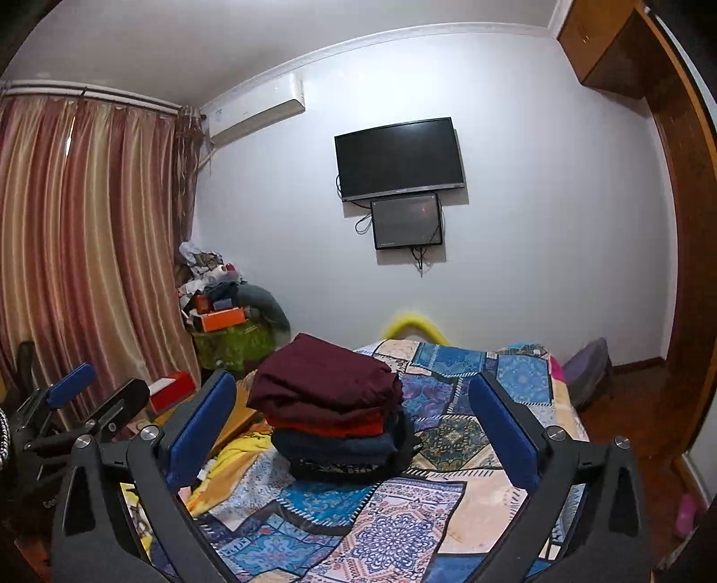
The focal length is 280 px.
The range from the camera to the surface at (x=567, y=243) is 4.0 feet.
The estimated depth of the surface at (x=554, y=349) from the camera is 4.5 feet.
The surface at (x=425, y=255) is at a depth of 5.0 feet.
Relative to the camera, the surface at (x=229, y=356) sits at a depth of 5.2 feet.
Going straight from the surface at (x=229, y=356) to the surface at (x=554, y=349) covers 6.7 feet.
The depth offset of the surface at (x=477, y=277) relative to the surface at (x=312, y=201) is -0.7 feet.
